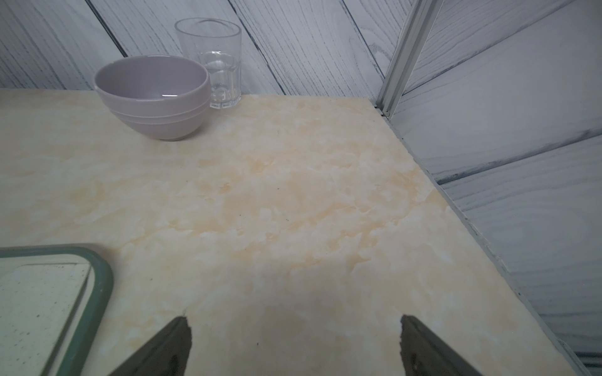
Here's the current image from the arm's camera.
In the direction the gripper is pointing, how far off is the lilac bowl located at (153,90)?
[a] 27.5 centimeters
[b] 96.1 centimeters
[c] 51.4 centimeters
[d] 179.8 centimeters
[a]
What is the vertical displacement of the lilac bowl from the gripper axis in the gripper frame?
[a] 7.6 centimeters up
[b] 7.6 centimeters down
[a]
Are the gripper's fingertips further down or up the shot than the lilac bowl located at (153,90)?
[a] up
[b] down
[b]
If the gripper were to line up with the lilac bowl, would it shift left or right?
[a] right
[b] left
[b]
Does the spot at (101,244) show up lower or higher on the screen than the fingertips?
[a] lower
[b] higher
[b]
